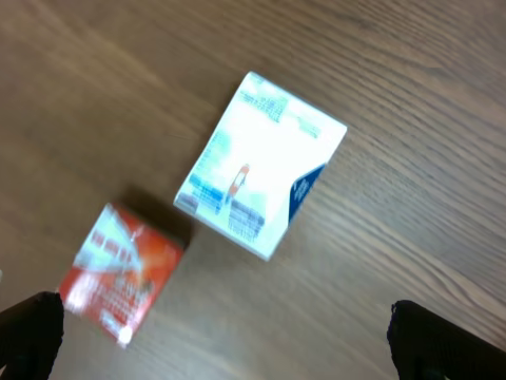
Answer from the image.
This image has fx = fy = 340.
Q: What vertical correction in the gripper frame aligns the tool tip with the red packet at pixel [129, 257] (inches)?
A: Down 3.4 inches
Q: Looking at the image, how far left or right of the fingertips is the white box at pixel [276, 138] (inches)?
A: Right 1.5 inches
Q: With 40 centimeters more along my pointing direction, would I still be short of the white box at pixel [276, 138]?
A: No
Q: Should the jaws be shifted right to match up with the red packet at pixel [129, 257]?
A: No
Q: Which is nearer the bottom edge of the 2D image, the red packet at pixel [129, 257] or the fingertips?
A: The fingertips
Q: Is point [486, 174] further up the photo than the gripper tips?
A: Yes
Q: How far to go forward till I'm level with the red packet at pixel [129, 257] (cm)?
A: 14.1 centimeters
